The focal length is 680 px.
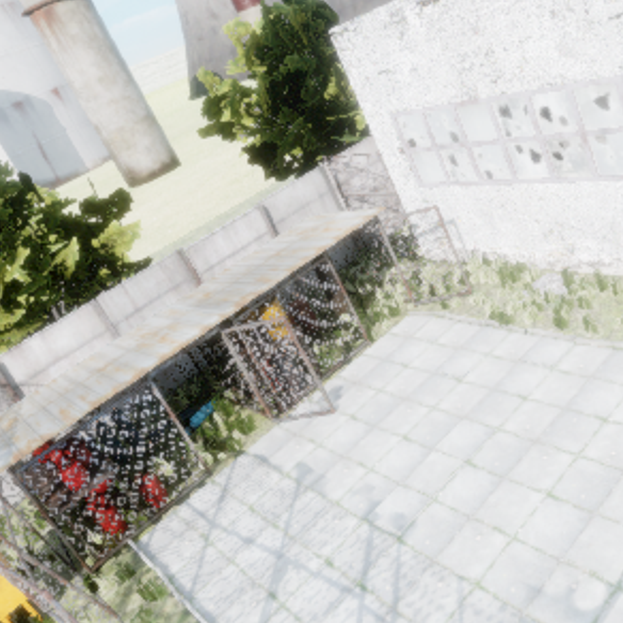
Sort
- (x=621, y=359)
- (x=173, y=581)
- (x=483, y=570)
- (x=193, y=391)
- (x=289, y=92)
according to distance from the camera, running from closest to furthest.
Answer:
(x=483, y=570)
(x=621, y=359)
(x=173, y=581)
(x=193, y=391)
(x=289, y=92)

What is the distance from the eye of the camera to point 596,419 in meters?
12.6

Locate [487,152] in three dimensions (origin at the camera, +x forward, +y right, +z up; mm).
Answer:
(23573, 6384, 5776)

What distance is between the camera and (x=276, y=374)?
18.9 m

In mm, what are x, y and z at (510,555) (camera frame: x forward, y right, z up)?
(11070, 3279, -3927)

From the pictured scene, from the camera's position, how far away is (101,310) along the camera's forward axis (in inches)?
840

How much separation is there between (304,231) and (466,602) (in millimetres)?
12475

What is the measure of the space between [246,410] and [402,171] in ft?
27.9

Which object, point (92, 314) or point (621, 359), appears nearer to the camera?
point (621, 359)

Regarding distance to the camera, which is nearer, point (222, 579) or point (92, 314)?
point (222, 579)

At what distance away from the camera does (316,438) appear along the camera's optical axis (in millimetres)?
16710

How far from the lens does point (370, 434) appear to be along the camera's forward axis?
1582 cm

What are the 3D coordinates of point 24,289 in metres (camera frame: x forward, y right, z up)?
(20.73, -7.65, 0.76)

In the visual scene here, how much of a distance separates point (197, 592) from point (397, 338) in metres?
8.00

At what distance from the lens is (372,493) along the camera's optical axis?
14.1 m

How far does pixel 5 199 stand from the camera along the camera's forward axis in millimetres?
22540

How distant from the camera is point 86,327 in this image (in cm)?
2124

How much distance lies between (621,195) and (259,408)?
10627 millimetres

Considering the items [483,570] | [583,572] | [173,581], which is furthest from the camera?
[173,581]

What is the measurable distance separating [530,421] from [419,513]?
2.86 m

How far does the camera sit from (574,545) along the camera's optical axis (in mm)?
10562

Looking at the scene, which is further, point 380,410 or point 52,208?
point 52,208

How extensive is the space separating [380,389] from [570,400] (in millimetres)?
5150
